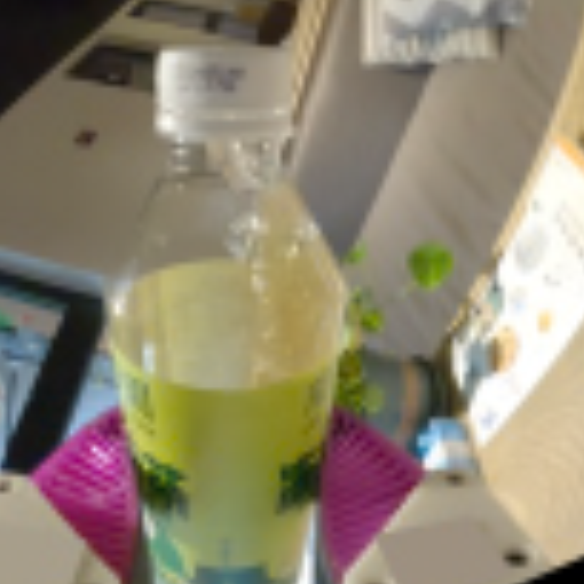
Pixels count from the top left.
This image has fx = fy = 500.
Need to know how much deeper the point at (x=88, y=54) is than the point at (x=208, y=403). Measure in cm. Just the number.
370.1
Need to know how much deeper the point at (x=100, y=409) is than the point at (x=249, y=420). Measure in cm. Just the number.
149.0
Need to know how much deeper the point at (x=146, y=168) is than the point at (x=449, y=466). Measure in cm. Just the number.
214.5
What is the depth value of the point at (x=581, y=226)? Measure in cm. Just the number.
33.2
Compute the norm of the vector from the point at (x=581, y=226) to the point at (x=100, y=409). Measure in cm. Just the number.
158.4
